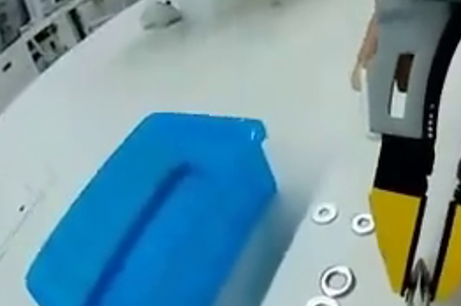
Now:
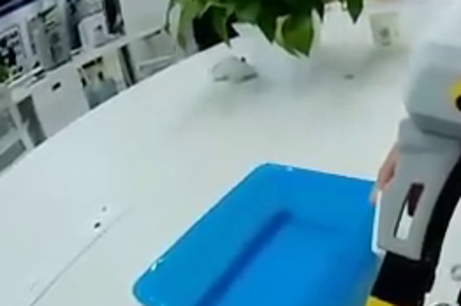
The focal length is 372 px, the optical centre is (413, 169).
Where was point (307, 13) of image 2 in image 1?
out of view
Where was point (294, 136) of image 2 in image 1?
[209, 75]
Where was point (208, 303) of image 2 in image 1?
[102, 287]
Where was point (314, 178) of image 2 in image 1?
[200, 123]
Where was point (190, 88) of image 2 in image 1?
[120, 42]
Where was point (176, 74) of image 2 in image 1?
[111, 29]
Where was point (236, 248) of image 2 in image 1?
[132, 214]
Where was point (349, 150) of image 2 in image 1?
[261, 83]
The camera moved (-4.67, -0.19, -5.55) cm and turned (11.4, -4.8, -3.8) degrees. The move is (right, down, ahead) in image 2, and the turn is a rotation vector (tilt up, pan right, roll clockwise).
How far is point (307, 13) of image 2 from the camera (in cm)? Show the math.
Same point in image 1: out of view, so can't triangulate
Depth ≈ 55.5 cm
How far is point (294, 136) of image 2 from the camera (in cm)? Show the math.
Same point in image 1: (209, 75)
Lens distortion: too large to triangulate
Depth ≈ 47.5 cm
